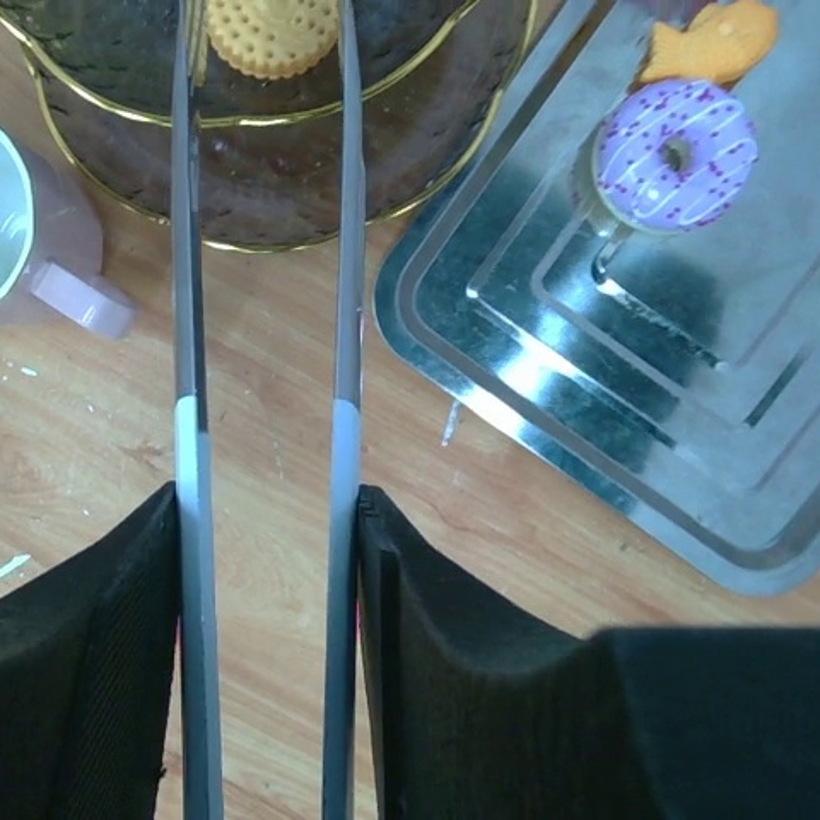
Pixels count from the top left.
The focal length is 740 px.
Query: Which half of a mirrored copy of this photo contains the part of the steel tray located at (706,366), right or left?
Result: left
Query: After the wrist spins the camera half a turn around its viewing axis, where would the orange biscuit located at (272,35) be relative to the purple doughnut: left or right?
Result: right
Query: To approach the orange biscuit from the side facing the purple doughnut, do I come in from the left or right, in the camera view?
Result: right
